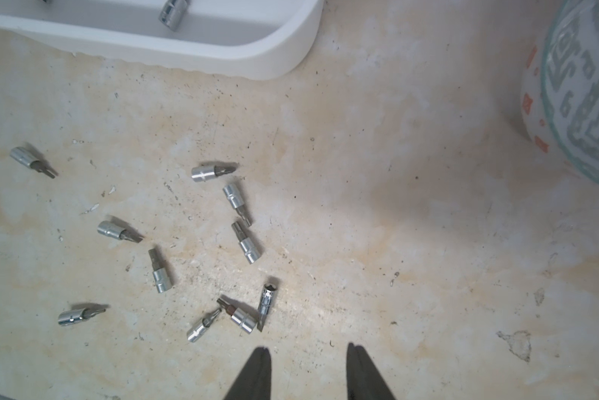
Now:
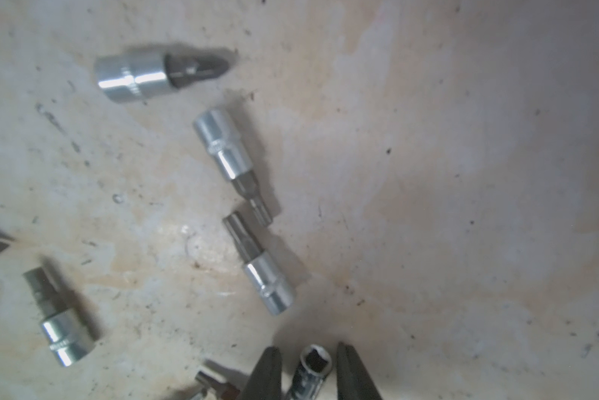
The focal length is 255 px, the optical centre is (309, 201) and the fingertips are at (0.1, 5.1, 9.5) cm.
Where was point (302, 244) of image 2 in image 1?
[264, 235]
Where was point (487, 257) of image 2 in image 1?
[340, 239]
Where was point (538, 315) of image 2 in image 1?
[366, 265]
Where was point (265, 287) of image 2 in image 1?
[247, 251]
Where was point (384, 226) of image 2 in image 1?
[296, 227]
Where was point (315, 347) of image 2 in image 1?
[271, 284]
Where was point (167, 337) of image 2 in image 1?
[204, 282]
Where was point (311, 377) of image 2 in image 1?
[268, 296]
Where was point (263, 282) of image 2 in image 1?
[246, 249]
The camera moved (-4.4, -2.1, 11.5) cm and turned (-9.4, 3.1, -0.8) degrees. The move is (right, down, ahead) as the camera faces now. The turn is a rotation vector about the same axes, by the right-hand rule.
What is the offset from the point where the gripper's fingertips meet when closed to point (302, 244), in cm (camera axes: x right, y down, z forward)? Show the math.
Same point in image 1: (264, 235)
Lens distortion: small
Corrected for the turn = (264, 235) rotated by (9.4, -3.1, 0.8) degrees = (250, 192)
Parallax in x = 250 - 302 = -52 px
Pixels from centre = 250 - 309 = -59 px
Depth = (focal length · move right - pixels from centre · move ahead) / parallax = (255 · (-4.4) - (-59) · 11.5) / (-52) = (-1122 - (-678.5)) / (-52) = -443.5 / (-52) = 8.5 cm
Right of the camera = (x - centre x) · depth / focal length = (302 - 309) · 8.5 / 255 = -0.2 cm
Down from the camera = (y - centre y) · depth / focal length = (244 - 201) · 8.5 / 255 = 1.4 cm
From the fingertips = (right, down, depth) - fingertips = (-0.2, 1.4, 8.5) - (0.1, 5.1, 9.5) = (-0.3, -3.7, -1.0) cm
Would closing now pinch that exact spot? no
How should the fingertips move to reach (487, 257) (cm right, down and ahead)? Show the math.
Same point in image 1: (340, 239)
Lens distortion: small
Corrected for the turn = (340, 239) rotated by (9.4, -3.1, 0.8) degrees = (326, 197)
Parallax in x = 326 - 487 = -161 px
Pixels from centre = 326 - 309 = 17 px
Depth = (focal length · move right - pixels from centre · move ahead) / parallax = (255 · (-4.4) - 17 · 11.5) / (-161) = (-1122 - 195.5) / (-161) = -1317.5 / (-161) = 8.2 cm
Right of the camera ≈ 5.7 cm
Down from the camera ≈ 1.6 cm
From the fingertips = (right, down, depth) - fingertips = (5.7, 1.6, 8.2) - (0.1, 5.1, 9.5) = (5.6, -3.5, -1.3) cm
Would closing now pinch that exact spot? no
